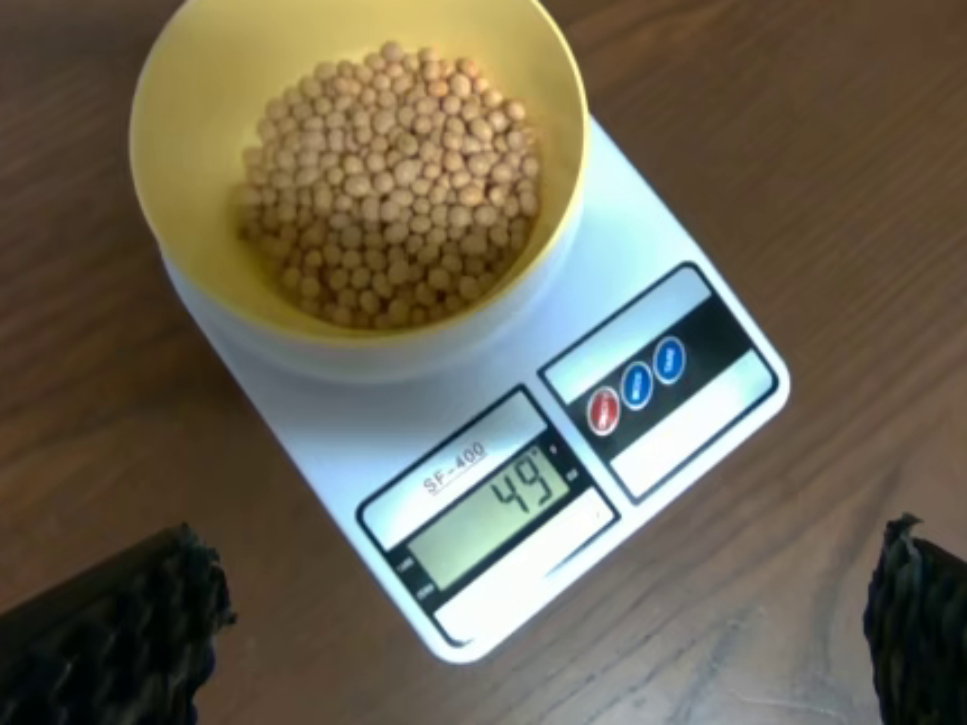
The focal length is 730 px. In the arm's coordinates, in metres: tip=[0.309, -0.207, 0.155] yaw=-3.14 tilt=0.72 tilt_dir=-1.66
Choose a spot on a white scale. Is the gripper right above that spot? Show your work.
White scale: at (490, 467)
Spot straight below the gripper: (513, 542)
Gap right in the image ≈ -0.008 m
Gap up in the image ≈ 0.023 m
Image right, in the arm's axes = (cos(yaw), sin(yaw)) = (cos(-3.14), sin(-3.14)) = (-1.000, -0.002)
Image up, in the arm's axes = (-sin(yaw), cos(yaw)) = (0.002, -1.000)
Move = gap right · image right + gap up · image up = -0.008 · (-1.000, -0.002) + 0.023 · (0.002, -1.000) = (0.008, -0.023) m
New position = tip + move = (0.309, -0.207) + (0.008, -0.023) = (0.317, -0.230) m
Length of the move = √(0.008² + (-0.023)²) = 0.024 m
Lined up (within 0.02 m)? 0.024 ≥ 0.02, so no
